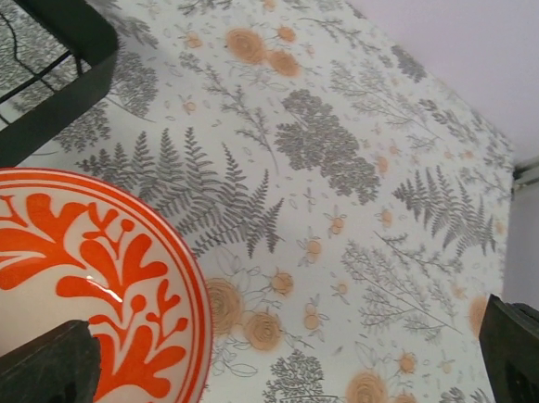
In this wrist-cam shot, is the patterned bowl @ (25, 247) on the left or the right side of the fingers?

Left.

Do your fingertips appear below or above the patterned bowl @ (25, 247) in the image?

Below.

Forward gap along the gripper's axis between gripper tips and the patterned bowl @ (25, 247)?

2.4 in.

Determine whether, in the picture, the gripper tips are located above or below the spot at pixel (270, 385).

Above.

